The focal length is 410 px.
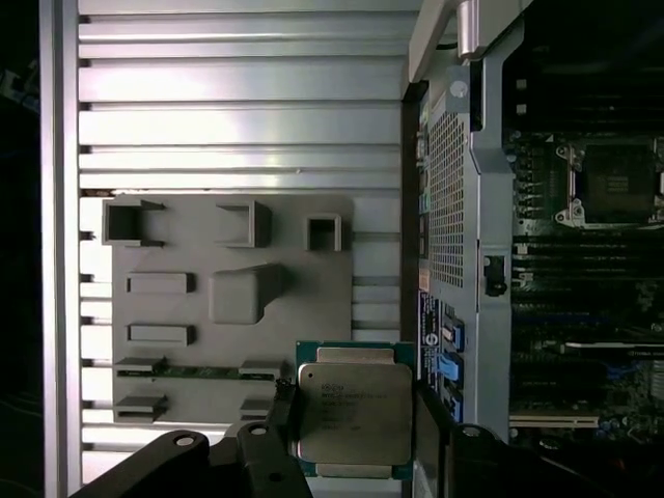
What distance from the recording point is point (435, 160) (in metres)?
0.293

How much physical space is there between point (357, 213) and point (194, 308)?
170mm

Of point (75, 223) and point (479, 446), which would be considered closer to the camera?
point (479, 446)

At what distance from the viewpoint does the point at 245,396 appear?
1.217 feet

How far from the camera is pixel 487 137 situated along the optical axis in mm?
212

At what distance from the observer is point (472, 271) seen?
0.680 feet

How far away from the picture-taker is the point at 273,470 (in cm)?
8.9

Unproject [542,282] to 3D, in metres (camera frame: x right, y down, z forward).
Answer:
(0.179, 0.022, 0.345)

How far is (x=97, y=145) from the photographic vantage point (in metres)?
0.378

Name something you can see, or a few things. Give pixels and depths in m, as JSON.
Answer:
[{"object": "grey holder tray", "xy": [187, 342], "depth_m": 0.362}, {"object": "cpu", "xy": [353, 415], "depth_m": 0.151}]

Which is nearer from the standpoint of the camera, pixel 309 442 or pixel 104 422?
pixel 309 442

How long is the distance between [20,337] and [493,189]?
1.469m

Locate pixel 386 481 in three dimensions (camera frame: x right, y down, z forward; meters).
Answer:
(0.052, 0.206, 0.373)

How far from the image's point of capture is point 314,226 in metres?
0.347

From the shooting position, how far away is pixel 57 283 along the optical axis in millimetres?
381

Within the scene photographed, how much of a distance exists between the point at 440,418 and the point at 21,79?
1.520 m

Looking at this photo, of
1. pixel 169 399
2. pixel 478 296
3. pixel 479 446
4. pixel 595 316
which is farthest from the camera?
pixel 169 399

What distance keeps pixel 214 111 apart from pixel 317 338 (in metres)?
0.226
